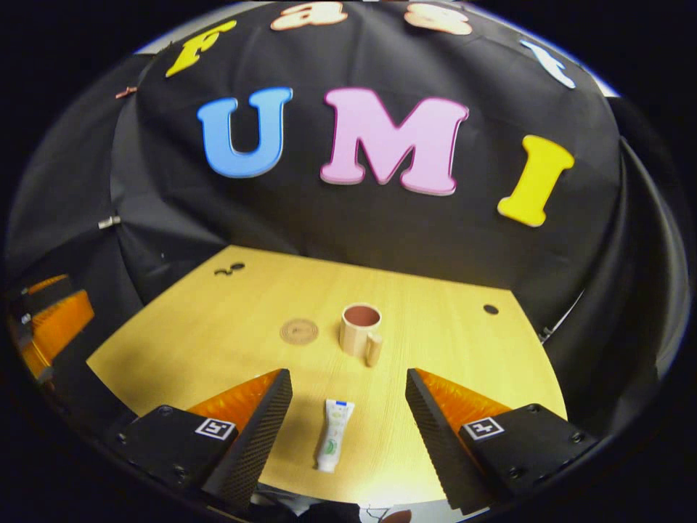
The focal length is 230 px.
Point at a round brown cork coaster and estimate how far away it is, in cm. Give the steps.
Position in the image: (299, 331)
Edges: (279, 331), (319, 331)
Span in pixels = 319 - 279 = 40 px
True span ~ 9.3 cm
Distance from the camera = focal length * true span / span in pixels = 230 * 9.3 / 40 = 53.5 cm
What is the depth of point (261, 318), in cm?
54.9
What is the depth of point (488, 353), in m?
0.450
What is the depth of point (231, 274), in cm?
73.8
